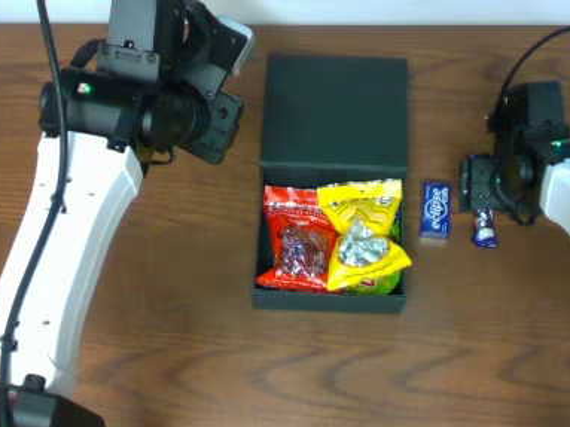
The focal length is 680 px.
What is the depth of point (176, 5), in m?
0.55
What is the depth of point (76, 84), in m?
0.49
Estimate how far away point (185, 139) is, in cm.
63.6
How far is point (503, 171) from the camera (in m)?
0.80
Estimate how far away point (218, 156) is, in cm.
66.2
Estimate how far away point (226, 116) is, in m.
0.65
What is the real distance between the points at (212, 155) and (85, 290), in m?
0.24
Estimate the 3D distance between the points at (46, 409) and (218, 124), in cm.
34.1
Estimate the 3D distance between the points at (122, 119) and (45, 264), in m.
0.12
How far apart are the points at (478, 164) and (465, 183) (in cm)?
3.2
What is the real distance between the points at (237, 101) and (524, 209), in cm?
39.7
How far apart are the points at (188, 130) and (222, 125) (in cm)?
4.3
